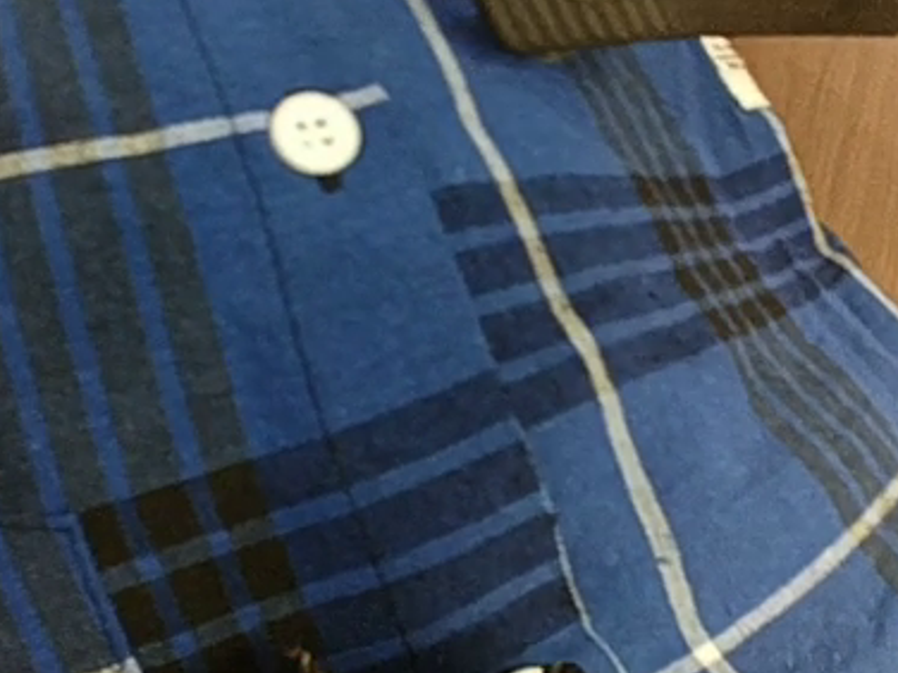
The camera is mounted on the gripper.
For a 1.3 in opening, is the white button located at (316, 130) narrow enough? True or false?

true

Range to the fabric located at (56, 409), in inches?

The depth is 3.7 in.

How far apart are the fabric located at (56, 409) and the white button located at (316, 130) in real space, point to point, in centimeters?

About 5.3 cm.

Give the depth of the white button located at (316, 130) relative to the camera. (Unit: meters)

Looks like 0.114 m.

